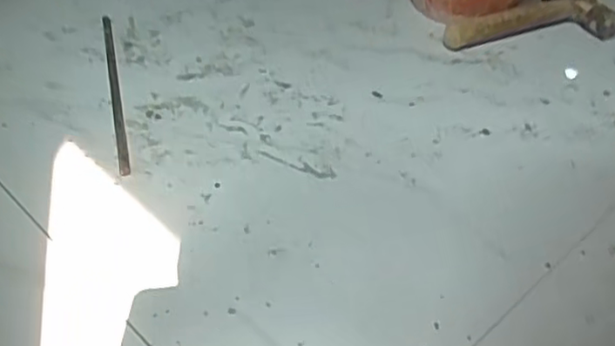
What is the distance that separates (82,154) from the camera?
688mm

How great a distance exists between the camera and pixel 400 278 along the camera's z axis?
591 millimetres

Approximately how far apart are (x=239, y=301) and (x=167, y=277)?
66 mm

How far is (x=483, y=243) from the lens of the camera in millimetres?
644

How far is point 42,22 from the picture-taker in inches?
36.58

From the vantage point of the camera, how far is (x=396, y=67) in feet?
2.924

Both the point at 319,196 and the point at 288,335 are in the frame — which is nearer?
the point at 288,335

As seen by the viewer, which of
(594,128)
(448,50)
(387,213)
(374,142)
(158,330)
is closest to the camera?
(158,330)

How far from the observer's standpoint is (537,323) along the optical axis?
57.6cm

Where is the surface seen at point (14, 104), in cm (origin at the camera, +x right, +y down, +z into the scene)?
(-33.4, -7.8, 75.5)

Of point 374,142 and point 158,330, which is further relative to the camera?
point 374,142

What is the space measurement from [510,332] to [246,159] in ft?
1.034

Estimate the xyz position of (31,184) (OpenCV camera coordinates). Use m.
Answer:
(-0.267, 0.011, 0.644)

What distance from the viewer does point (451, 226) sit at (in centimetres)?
65.6

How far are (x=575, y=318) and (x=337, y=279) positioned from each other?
0.677 feet

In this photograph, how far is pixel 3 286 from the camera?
1.809 ft

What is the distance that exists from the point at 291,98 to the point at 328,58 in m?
0.111

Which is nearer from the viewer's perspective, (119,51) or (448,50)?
(119,51)

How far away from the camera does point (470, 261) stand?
2.036 feet

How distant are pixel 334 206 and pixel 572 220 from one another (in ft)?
0.788

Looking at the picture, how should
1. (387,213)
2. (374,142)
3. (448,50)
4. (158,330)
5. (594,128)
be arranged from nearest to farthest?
(158,330)
(387,213)
(374,142)
(594,128)
(448,50)

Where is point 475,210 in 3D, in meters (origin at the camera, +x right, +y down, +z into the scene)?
(0.169, 0.038, 0.682)

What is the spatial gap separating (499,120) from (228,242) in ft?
1.290
